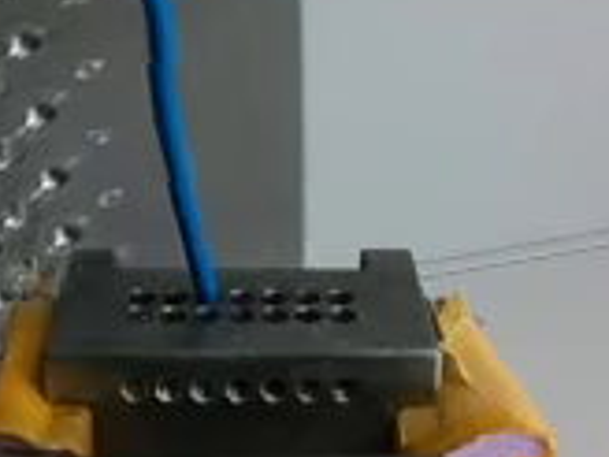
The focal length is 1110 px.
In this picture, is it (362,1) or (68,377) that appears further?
(362,1)

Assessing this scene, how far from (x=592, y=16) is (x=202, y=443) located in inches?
43.58

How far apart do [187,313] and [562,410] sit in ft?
3.72

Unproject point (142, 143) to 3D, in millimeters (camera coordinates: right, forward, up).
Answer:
(-39, 267, 21)

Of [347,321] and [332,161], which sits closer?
[347,321]

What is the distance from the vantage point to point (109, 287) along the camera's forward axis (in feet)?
0.41

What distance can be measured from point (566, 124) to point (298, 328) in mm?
1176

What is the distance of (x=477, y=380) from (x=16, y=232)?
0.18 metres

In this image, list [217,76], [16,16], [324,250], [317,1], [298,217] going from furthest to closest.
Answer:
[324,250] > [317,1] > [298,217] > [217,76] > [16,16]

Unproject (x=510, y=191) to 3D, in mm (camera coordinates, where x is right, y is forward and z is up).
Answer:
(236, 1309, 43)

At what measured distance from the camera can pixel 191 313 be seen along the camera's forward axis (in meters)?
0.12

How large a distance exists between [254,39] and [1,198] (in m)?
0.07

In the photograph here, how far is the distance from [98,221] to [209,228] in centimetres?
3.0

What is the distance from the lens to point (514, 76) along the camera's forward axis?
1189 millimetres

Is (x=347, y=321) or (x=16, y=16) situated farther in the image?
(x=16, y=16)

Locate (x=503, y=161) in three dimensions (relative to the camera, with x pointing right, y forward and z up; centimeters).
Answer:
(22.2, 127.4, 7.6)

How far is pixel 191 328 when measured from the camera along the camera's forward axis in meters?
0.12

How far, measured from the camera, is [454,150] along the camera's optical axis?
49.03 inches

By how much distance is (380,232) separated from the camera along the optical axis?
4.302 feet

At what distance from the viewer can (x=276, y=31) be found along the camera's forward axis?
253 mm

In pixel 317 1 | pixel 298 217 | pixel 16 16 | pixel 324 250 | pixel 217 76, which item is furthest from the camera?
pixel 324 250

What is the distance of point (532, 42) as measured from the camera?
1.17 metres

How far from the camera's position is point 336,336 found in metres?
0.12
